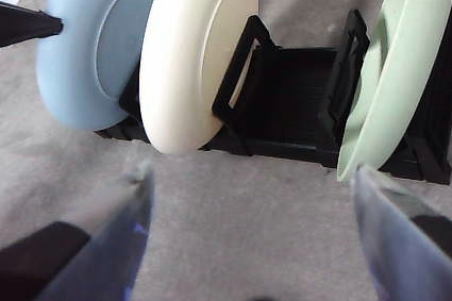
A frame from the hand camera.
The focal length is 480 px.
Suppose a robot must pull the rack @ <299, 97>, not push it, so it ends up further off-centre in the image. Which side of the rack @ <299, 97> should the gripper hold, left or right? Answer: right
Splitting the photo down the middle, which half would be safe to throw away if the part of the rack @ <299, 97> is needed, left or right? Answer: left
